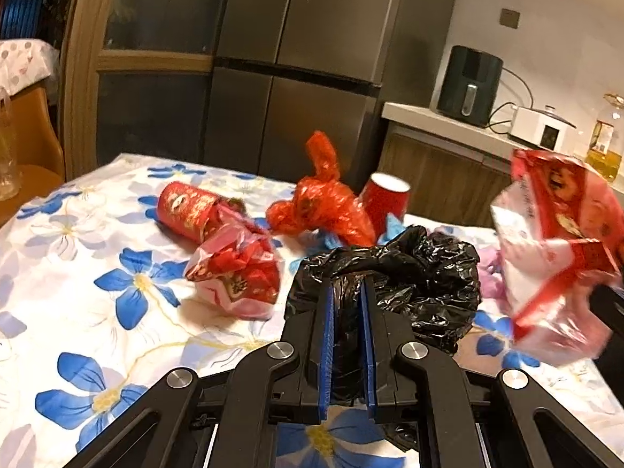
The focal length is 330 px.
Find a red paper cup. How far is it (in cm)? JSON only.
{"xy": [384, 194], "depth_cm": 39.3}
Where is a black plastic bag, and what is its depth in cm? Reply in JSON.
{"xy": [426, 277], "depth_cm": 14.7}
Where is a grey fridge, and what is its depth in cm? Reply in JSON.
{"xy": [340, 1], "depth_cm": 83.8}
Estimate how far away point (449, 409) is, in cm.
5.5
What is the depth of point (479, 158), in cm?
91.0
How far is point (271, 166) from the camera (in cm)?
110.9
